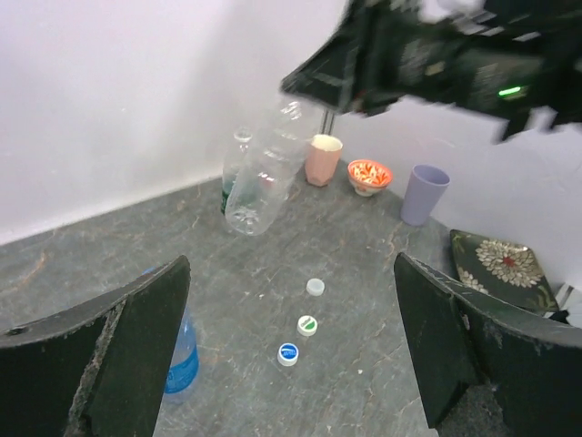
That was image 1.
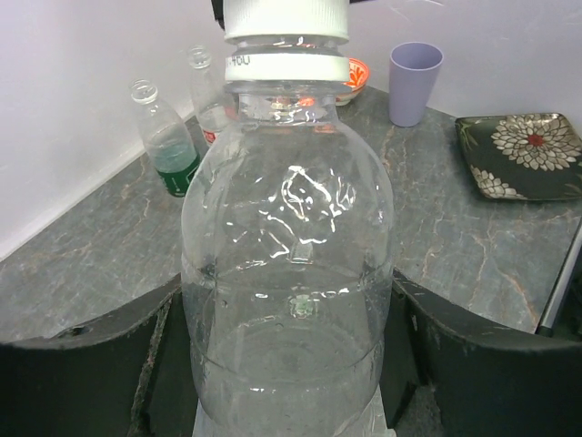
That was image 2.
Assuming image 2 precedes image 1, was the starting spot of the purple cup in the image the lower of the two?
no
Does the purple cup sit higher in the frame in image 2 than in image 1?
yes
